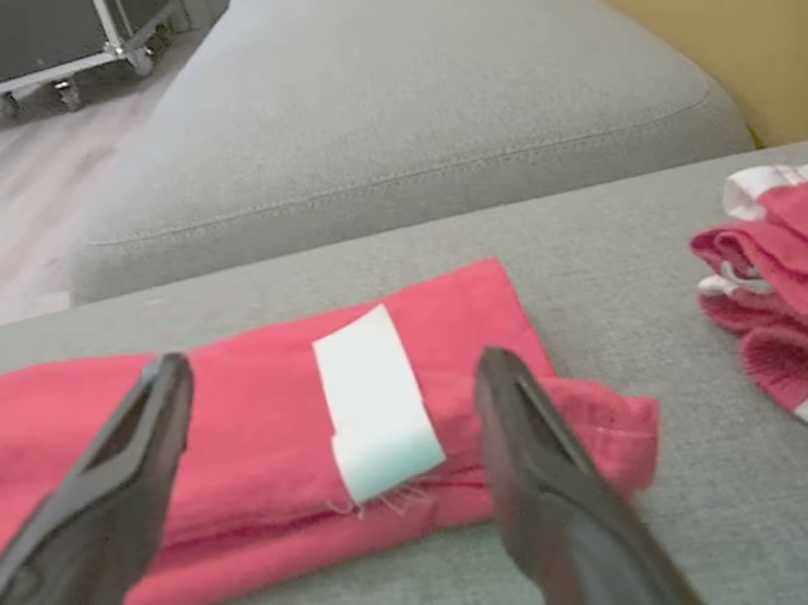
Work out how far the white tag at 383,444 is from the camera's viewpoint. About 17.4 cm
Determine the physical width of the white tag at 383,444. About 2.5 cm
